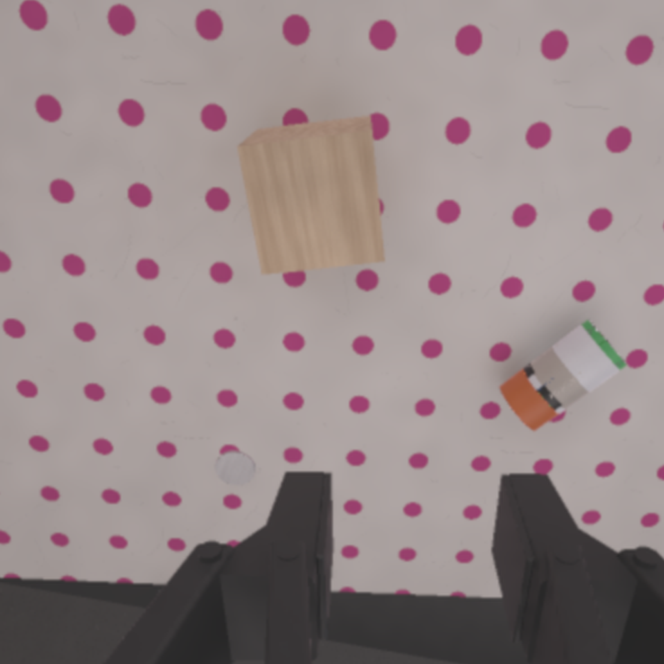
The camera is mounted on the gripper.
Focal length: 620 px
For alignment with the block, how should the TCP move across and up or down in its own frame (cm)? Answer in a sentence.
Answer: Correction is 3.0 centimetres to the left and 5.4 centimetres up.
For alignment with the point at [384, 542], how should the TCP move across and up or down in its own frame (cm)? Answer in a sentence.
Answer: Correction is 0.1 centimetres to the left and 14.7 centimetres down.
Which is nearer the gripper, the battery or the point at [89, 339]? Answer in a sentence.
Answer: The answer is the battery.
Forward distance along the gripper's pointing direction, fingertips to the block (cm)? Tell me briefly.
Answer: Approx. 9.8 centimetres.
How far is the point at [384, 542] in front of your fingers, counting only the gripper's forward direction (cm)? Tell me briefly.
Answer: 14.2 centimetres more.
